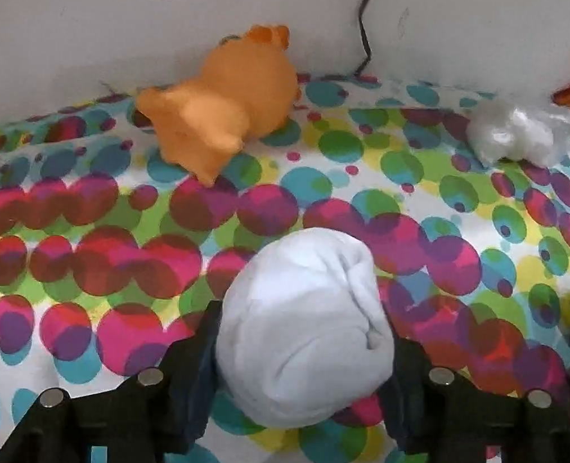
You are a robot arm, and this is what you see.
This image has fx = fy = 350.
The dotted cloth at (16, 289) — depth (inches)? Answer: The depth is 4.8 in.
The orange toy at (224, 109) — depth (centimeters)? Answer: I'd say 13.0 cm.
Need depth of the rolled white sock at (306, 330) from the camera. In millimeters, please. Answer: Roughly 86 mm.
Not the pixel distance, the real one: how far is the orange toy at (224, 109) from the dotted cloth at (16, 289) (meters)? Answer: Looks like 0.126 m.
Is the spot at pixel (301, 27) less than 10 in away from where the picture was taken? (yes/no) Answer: yes
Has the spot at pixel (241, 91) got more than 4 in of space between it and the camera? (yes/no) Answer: yes
